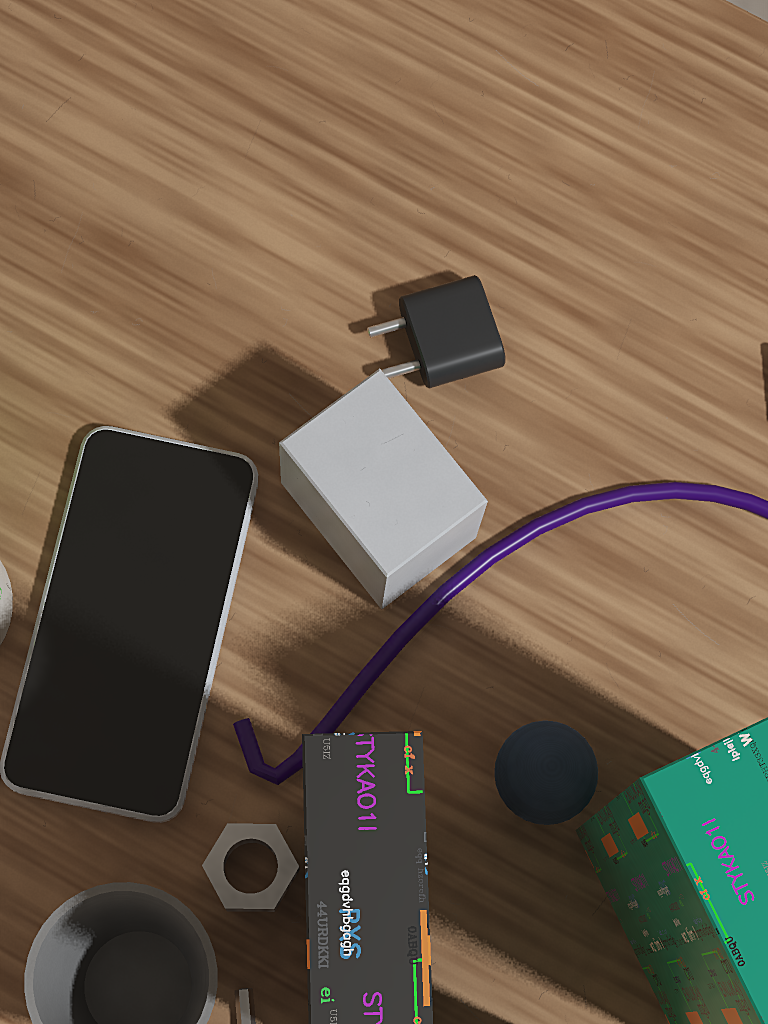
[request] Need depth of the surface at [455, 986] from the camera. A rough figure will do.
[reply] 82 cm
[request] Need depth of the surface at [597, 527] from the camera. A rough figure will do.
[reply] 86 cm
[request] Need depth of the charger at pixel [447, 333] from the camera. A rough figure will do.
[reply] 86 cm
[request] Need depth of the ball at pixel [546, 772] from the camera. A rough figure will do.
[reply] 80 cm
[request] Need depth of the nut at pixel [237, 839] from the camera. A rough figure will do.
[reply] 81 cm
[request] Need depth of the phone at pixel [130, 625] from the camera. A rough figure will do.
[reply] 84 cm
